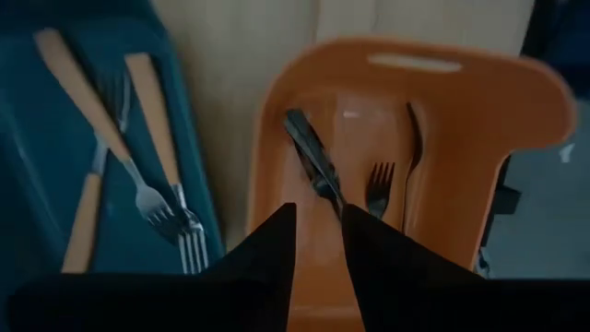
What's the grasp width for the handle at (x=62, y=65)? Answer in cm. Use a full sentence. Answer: The estimated width of the handle at (x=62, y=65) is 1.9cm.
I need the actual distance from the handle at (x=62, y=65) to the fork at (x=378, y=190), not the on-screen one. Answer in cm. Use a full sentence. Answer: Measured point to point, the handle at (x=62, y=65) and the fork at (x=378, y=190) are 29.1cm apart.
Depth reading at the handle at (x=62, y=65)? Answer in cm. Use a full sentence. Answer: From the lens, the handle at (x=62, y=65) is about 23.1cm away.
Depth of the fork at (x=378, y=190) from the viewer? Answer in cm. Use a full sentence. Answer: The photo places the fork at (x=378, y=190) at a depth of 29.6cm.
